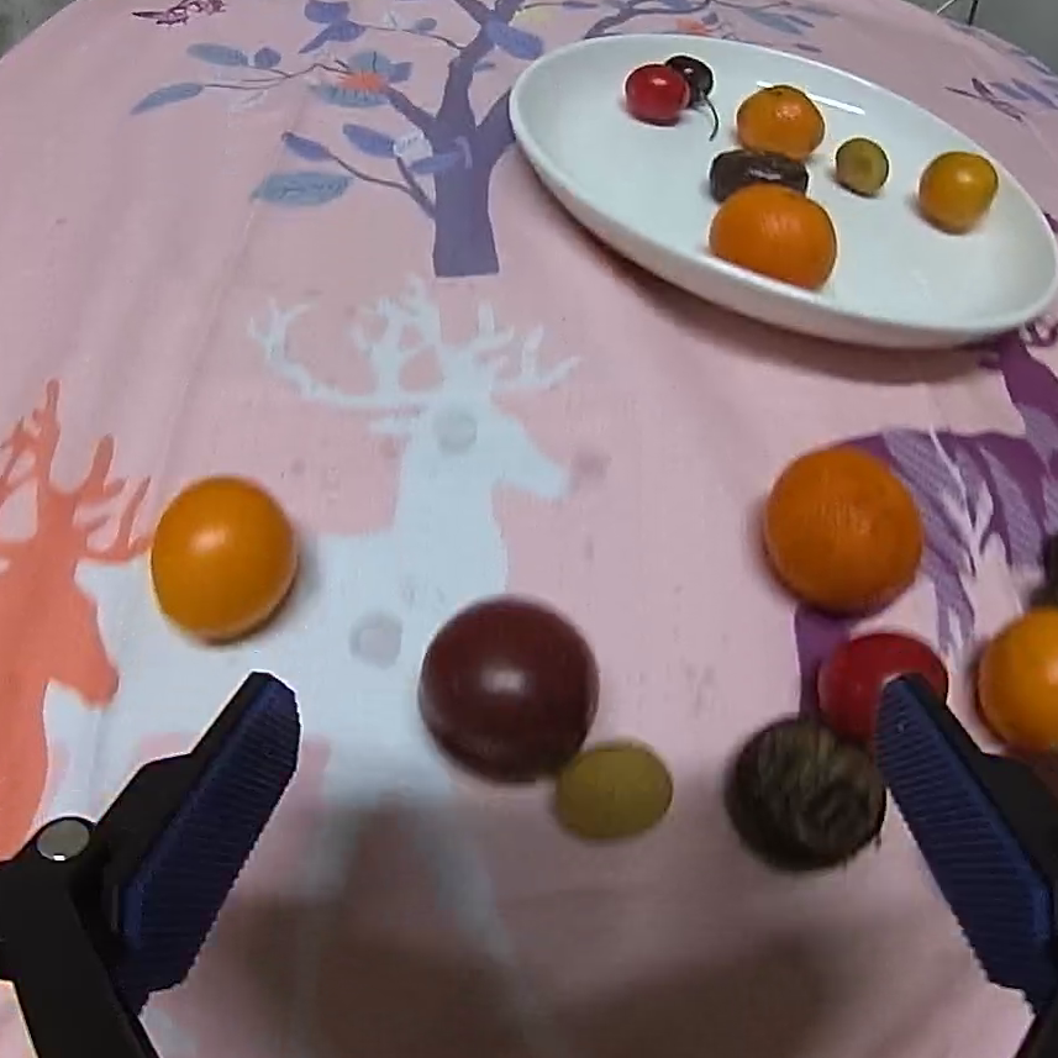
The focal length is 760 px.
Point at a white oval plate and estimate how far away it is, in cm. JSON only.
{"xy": [967, 284], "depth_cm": 30.4}
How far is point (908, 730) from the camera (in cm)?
9.9
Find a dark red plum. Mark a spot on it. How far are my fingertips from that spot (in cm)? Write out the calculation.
Where the fingertips would meet: at (583, 675), depth ≈ 13.1 cm
Dark red plum: at (510, 688), depth ≈ 14.2 cm
Ahead = object depth − fingertip depth = 14.2 − 13.1 = 1.1 cm
Right of the fingertips ≈ -1.4 cm
Down from the fingertips ≈ 0.6 cm
Distance = √(ahead² + right² + down²) = √(1.1² + (-1.4)² + 0.6²) = 1.9 cm
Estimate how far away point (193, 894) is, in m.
0.071
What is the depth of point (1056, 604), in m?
0.189
